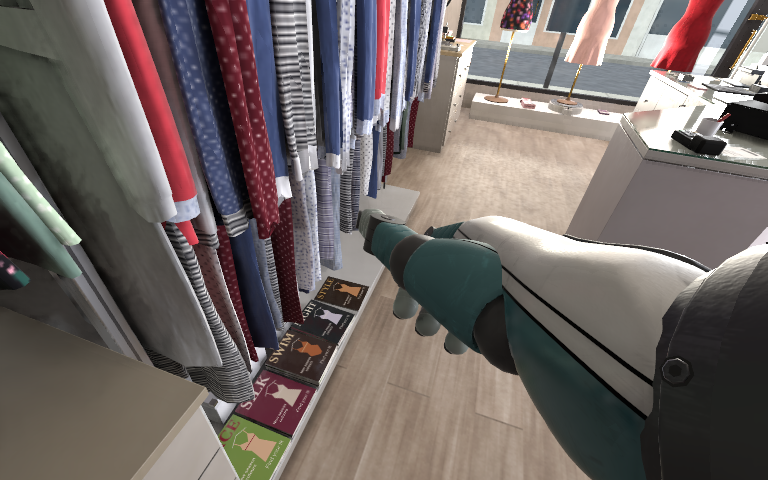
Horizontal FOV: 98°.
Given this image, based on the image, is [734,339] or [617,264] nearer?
[734,339]

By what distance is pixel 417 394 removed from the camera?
1.342 meters

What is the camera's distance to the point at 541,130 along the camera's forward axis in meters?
4.219

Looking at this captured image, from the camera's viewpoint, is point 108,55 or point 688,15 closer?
point 108,55

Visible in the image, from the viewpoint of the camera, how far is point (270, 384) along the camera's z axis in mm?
1229

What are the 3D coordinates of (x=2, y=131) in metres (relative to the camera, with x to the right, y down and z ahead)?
(-0.504, -0.143, 0.441)

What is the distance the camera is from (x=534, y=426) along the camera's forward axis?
4.174ft

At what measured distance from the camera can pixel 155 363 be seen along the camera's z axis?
88.1 cm

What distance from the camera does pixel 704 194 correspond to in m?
1.230

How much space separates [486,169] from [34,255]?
315.2cm

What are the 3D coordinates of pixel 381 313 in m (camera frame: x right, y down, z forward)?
(-0.012, 0.367, 1.664)

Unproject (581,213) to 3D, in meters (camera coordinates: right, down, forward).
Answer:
(1.061, -0.142, 1.792)

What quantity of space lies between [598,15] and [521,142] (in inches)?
59.10

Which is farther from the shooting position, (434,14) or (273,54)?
(434,14)

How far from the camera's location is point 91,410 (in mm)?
545

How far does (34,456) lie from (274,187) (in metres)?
0.534

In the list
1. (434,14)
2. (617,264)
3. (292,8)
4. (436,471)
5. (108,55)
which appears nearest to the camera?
(617,264)

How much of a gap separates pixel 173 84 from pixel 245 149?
0.119 m

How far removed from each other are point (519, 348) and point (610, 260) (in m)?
0.025

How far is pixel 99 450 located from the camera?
1.643 ft

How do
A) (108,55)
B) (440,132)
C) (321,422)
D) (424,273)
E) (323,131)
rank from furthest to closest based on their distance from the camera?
(440,132)
(321,422)
(323,131)
(108,55)
(424,273)

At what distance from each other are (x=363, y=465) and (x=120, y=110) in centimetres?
120.2

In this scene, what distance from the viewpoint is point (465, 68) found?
340.6 cm
